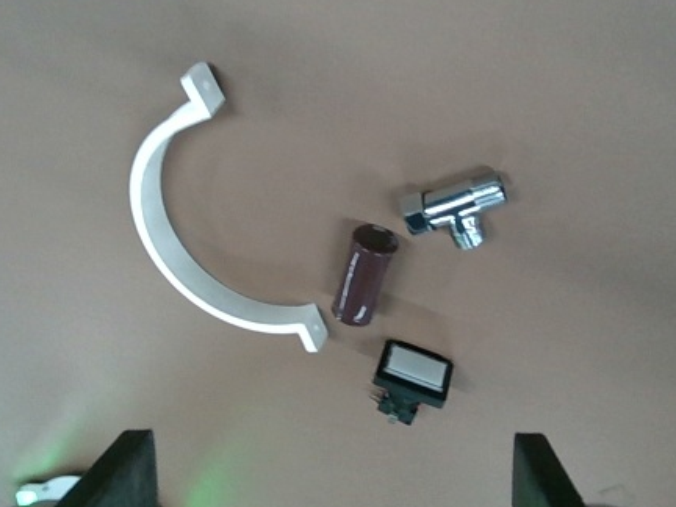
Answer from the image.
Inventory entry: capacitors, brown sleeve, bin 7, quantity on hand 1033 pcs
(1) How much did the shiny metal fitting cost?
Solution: The photo doesn't show what it cost, so I can't tell.
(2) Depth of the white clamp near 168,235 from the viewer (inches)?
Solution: 16.6
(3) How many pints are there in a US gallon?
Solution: 8 pints
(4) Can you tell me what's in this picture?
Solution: A curved white bracket, a dark brown cylinder, a shiny T-shaped metal fitting and a small black part with a pale rectangular face lie on a plain brownish surface, with dark gripper tips at the bottom edge.
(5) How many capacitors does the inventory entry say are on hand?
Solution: 1033 pcs
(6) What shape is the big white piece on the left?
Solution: A half-ring, like a C
